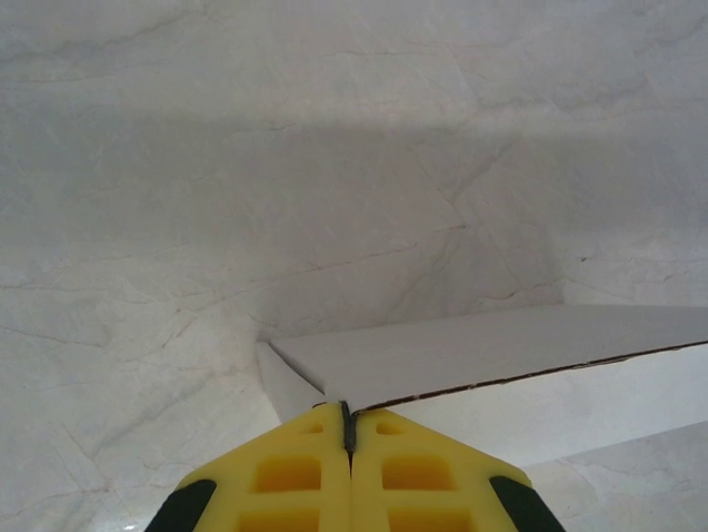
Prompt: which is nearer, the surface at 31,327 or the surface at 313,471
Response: Closer: the surface at 313,471

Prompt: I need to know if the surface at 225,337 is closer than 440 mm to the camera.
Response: yes

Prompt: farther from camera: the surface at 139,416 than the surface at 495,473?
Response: yes

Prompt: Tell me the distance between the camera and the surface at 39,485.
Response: It's 193 mm away.

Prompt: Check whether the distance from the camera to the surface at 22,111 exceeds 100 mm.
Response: yes

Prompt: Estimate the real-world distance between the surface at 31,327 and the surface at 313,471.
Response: Approximately 190 mm.

